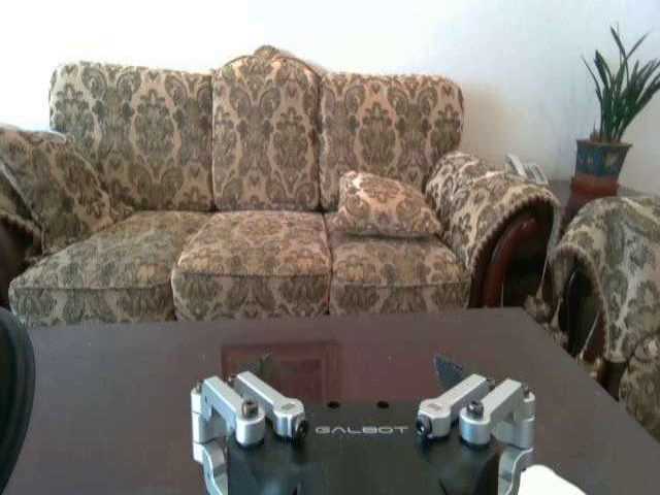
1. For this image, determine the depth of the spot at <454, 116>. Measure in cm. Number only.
171.2
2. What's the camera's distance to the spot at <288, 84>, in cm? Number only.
164.4
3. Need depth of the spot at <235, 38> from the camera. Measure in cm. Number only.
182.4
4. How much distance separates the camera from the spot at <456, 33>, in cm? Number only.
191.7
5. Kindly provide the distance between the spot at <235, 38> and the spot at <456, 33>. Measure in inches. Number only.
49.3
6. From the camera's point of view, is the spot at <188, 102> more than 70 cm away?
Yep
